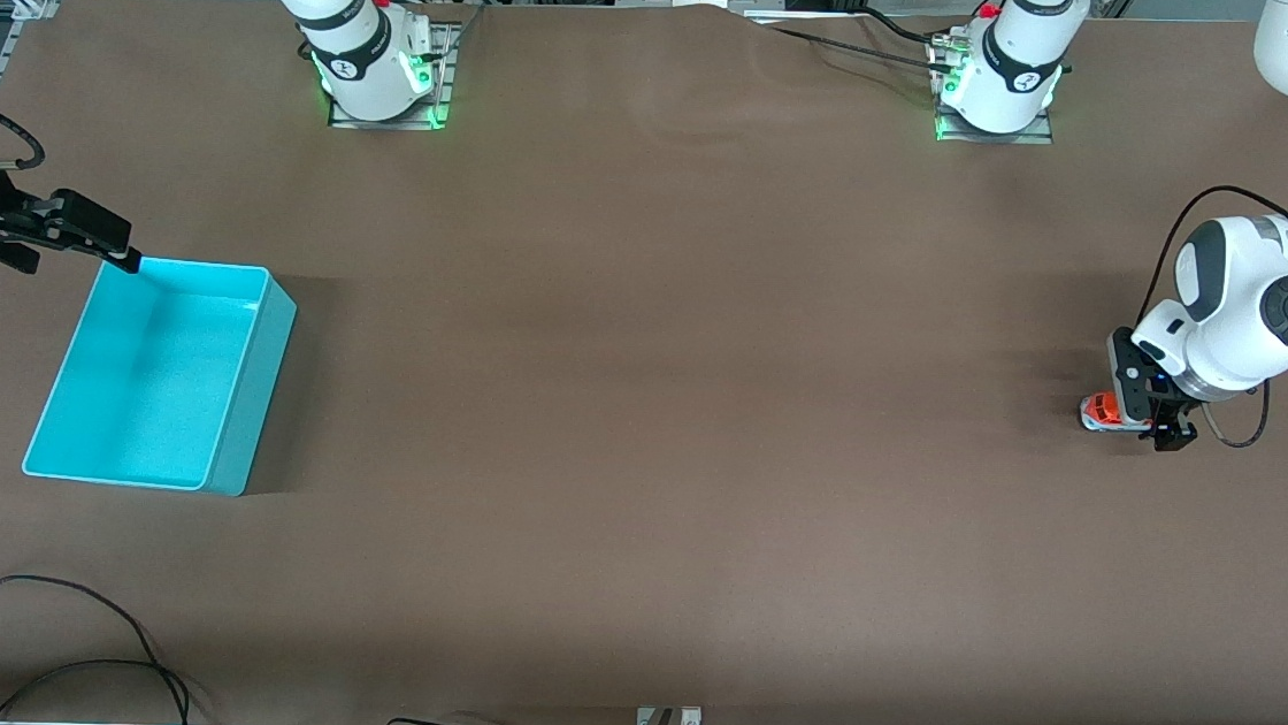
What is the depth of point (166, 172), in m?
1.230
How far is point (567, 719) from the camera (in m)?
0.961
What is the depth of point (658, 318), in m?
1.143
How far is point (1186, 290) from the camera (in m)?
0.815
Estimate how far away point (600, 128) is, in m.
1.239
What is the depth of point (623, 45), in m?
1.288
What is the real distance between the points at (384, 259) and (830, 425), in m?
0.732
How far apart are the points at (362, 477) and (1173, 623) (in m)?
1.129
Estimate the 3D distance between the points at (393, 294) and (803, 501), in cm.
69.1
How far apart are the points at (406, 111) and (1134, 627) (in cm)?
134.9
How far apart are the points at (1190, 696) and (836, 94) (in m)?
1.015
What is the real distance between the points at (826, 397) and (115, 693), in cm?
103.1
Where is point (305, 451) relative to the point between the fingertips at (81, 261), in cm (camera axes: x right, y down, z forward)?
-0.3, 20.4, 40.6
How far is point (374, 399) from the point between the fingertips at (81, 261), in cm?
45.7
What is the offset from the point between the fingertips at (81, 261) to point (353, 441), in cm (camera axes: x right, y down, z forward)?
6.4, 19.0, 41.2
